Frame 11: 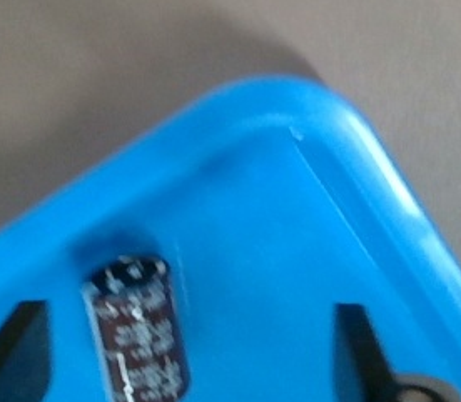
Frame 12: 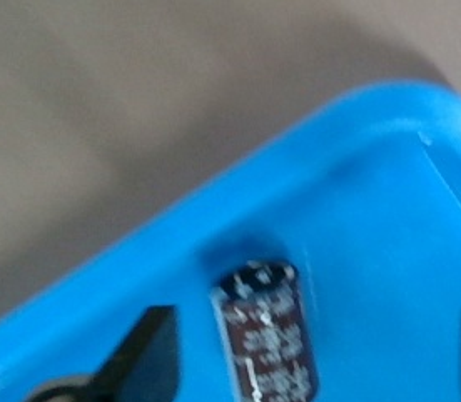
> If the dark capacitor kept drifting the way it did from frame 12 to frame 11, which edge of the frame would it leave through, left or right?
left
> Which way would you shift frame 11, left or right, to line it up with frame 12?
right
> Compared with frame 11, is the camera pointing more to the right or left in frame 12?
left
